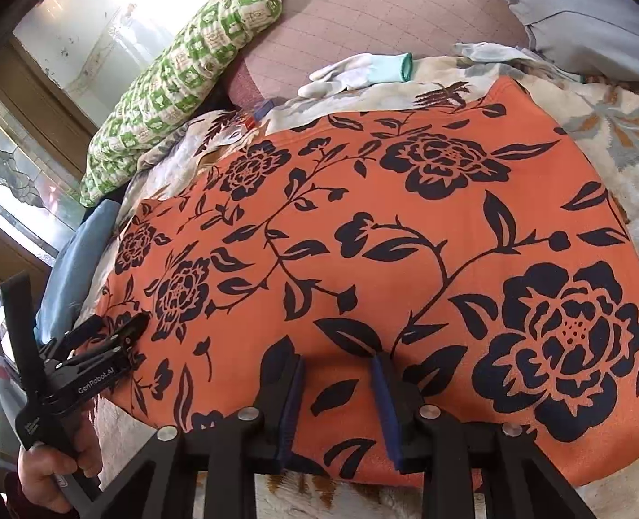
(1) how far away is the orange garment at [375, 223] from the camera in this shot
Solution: About 145 millimetres
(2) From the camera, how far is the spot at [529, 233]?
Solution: About 99 millimetres
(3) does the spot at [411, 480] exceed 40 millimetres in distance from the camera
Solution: Yes
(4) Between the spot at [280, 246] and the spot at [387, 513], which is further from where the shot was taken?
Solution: The spot at [280, 246]
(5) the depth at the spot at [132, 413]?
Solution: About 143 millimetres
